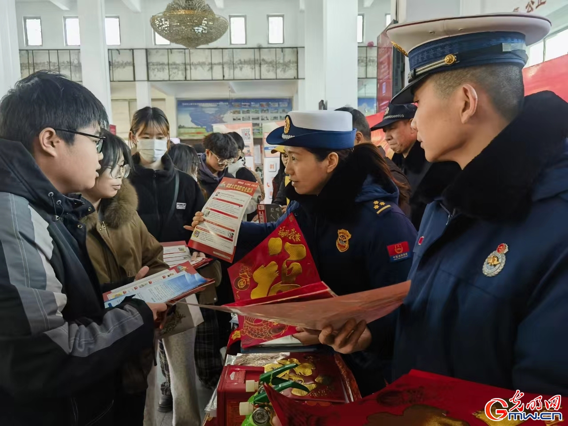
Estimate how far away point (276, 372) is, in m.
1.146
